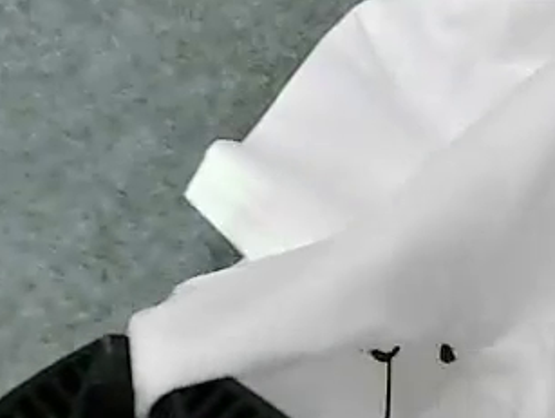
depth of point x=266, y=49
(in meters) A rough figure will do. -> 0.29 meters.
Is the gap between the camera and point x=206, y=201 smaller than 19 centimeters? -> No.
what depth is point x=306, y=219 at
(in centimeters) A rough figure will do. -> 25 centimeters.
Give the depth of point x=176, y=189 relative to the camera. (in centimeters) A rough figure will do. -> 28 centimeters.
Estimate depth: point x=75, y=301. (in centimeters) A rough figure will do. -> 27 centimeters.
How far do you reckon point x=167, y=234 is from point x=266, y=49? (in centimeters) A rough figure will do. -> 7 centimeters.
